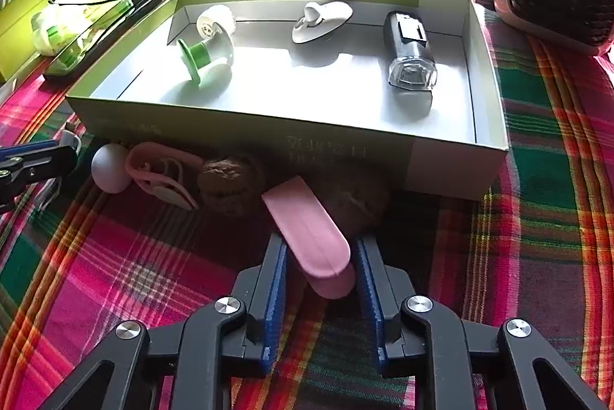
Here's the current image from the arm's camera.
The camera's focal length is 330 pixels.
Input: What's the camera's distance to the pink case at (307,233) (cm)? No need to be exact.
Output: About 11 cm from the camera.
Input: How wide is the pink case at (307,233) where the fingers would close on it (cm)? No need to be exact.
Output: My estimate is 2 cm.
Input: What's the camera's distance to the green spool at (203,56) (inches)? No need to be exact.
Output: I'd say 8 in.
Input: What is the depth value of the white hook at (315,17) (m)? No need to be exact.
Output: I'd estimate 0.21 m.
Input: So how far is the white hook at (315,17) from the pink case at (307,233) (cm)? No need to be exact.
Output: Approximately 15 cm.
